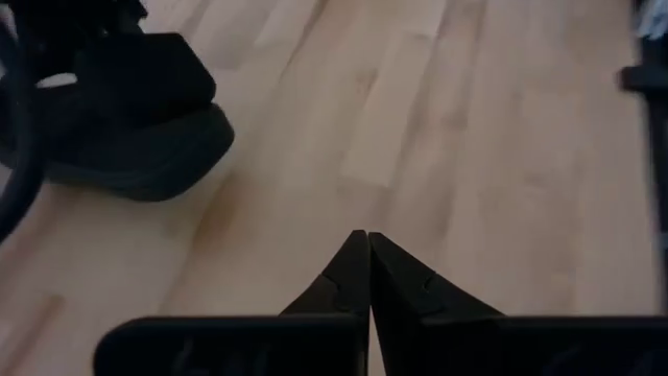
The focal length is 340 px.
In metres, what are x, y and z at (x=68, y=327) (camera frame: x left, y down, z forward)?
(0.191, 0.097, 0.238)

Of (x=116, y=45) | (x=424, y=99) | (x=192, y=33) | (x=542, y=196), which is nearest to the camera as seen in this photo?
(x=116, y=45)

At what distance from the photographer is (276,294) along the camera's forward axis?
246 mm

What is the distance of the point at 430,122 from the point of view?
0.314 m

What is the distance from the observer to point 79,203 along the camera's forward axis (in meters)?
0.284

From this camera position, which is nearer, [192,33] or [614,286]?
[614,286]

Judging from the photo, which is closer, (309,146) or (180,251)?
(180,251)

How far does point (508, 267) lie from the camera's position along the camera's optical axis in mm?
252

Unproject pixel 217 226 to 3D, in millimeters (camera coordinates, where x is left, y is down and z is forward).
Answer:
(95, 28, 271)

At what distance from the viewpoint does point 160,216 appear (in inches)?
10.88

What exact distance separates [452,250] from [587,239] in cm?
10.7

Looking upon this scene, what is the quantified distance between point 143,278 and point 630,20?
21.78 inches

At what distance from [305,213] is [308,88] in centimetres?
13.5

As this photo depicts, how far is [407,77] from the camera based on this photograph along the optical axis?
34.0 cm

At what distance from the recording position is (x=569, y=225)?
267 millimetres

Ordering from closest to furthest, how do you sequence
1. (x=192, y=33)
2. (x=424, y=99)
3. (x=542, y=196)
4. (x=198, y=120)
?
(x=198, y=120)
(x=542, y=196)
(x=424, y=99)
(x=192, y=33)

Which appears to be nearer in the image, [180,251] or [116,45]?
[116,45]

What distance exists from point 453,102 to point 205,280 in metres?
0.270

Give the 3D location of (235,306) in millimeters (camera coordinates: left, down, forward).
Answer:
(73, 83, 242)

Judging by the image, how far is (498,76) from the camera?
1.114 feet

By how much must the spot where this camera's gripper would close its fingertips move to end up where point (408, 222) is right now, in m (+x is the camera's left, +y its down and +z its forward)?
(-0.047, 0.007, 0.160)

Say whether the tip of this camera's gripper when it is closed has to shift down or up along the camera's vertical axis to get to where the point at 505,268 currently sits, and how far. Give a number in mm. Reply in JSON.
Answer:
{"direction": "down", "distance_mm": 39}

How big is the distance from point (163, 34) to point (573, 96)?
35.7cm

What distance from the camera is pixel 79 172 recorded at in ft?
0.573

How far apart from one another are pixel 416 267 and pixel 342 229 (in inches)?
7.49

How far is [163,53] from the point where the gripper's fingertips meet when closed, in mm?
153

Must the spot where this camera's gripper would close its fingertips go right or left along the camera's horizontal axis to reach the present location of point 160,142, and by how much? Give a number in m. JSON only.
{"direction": "left", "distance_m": 0.102}
